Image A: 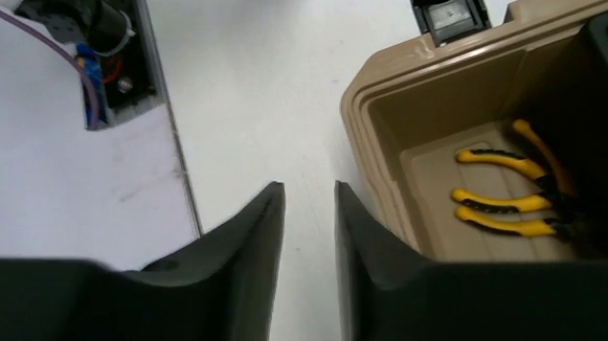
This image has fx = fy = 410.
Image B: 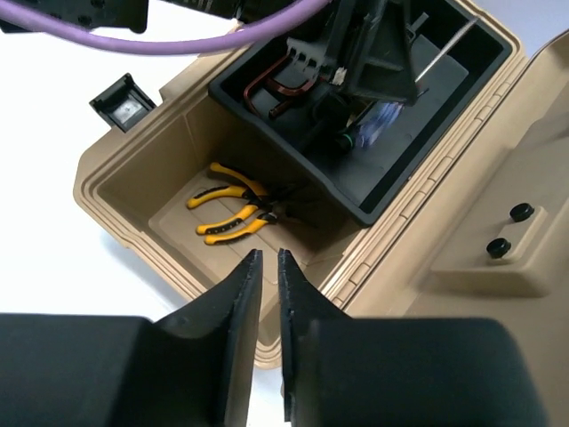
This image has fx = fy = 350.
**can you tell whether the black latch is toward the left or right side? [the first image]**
Right

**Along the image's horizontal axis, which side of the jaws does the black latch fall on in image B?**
Left

